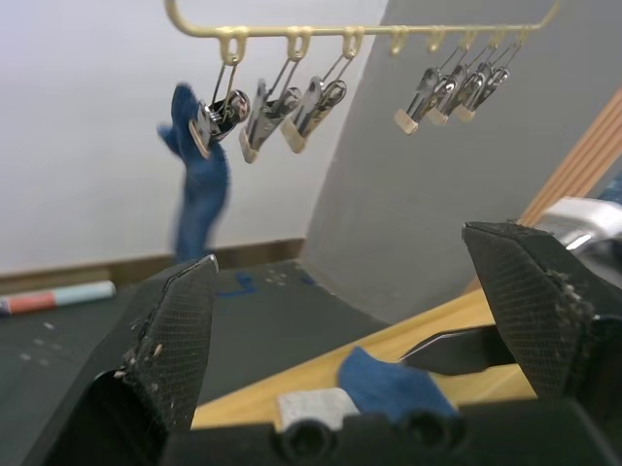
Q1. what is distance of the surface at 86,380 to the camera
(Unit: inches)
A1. Around 2.4 in.

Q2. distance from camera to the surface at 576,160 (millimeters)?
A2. Around 517 mm.

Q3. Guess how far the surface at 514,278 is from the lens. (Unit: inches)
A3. Around 3.2 in.

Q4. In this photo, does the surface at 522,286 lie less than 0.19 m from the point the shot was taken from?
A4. Yes.

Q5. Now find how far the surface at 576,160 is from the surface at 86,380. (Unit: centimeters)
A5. Around 61.5 cm.

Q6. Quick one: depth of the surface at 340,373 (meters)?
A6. Around 0.319 m.

